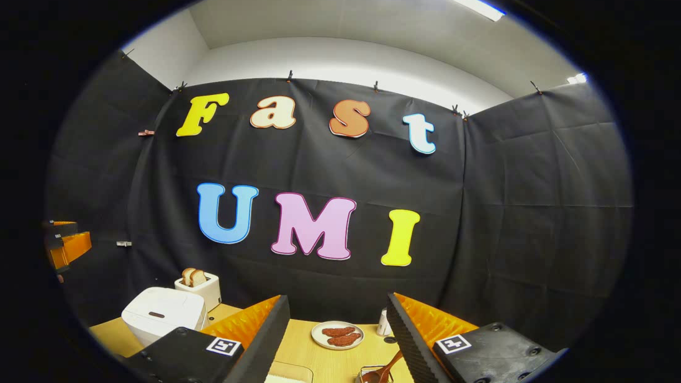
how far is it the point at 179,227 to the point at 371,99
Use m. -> 1.320m or so.
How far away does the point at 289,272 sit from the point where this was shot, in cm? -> I'd say 81.8cm.
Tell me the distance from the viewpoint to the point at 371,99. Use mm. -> Close to 1038mm.
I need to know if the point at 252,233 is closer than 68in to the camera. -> Yep
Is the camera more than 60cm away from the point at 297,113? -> Yep
